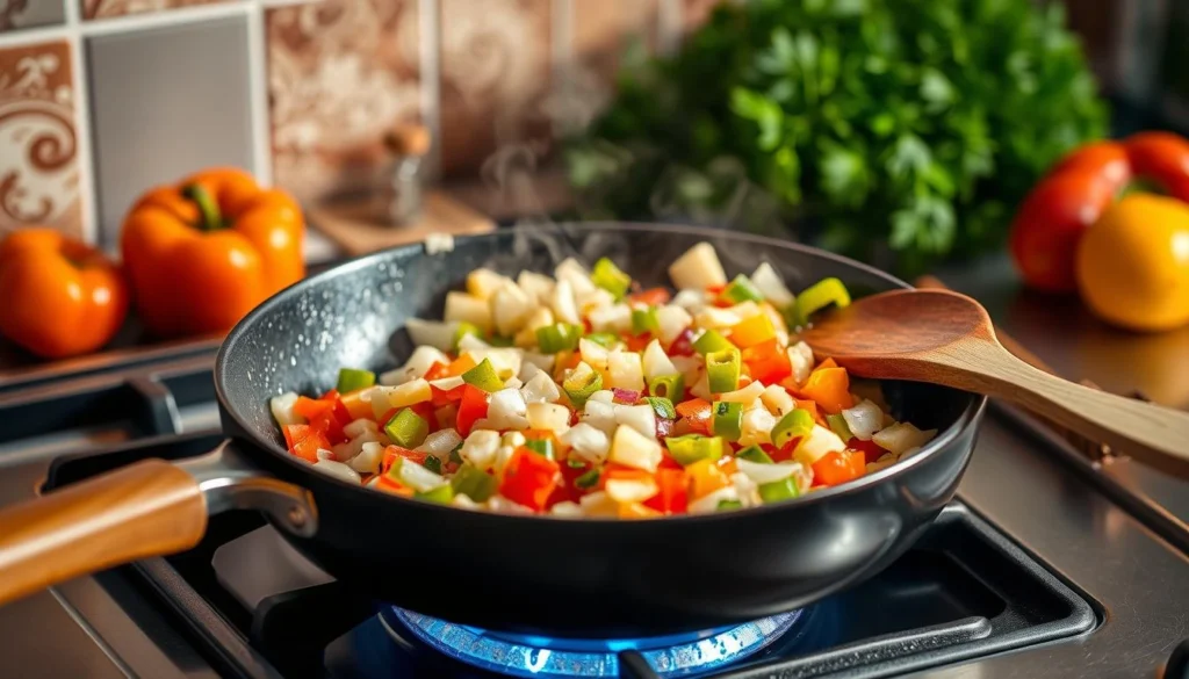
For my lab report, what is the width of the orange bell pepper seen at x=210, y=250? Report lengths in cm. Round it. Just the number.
9
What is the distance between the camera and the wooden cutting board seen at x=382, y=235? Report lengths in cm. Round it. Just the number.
115
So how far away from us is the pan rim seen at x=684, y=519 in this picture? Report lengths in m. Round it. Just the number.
0.76
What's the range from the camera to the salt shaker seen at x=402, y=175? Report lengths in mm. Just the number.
1151
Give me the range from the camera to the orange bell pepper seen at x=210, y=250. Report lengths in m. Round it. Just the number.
1.06
